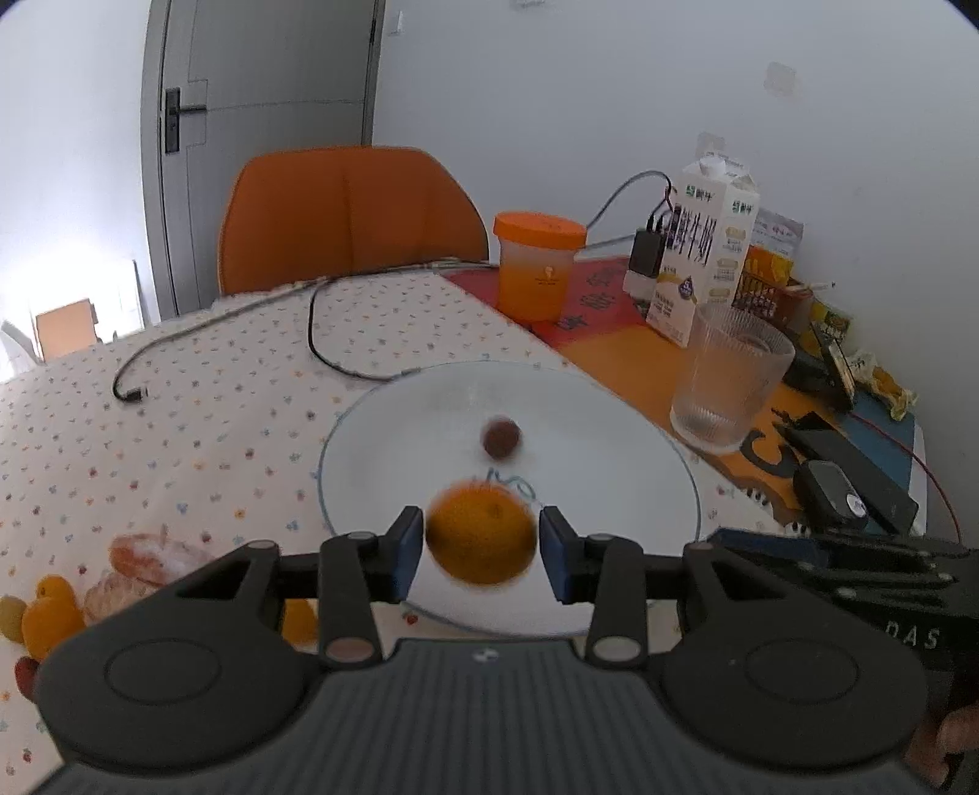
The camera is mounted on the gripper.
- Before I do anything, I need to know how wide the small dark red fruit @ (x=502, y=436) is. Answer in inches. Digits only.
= 1.0
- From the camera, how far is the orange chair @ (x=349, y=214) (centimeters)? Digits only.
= 71.0
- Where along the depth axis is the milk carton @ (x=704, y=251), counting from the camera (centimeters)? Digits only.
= 42.2
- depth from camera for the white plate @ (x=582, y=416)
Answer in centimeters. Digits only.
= 30.2
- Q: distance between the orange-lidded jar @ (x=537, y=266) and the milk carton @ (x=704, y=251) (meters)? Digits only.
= 0.182
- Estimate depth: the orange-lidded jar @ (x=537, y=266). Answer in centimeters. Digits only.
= 45.5
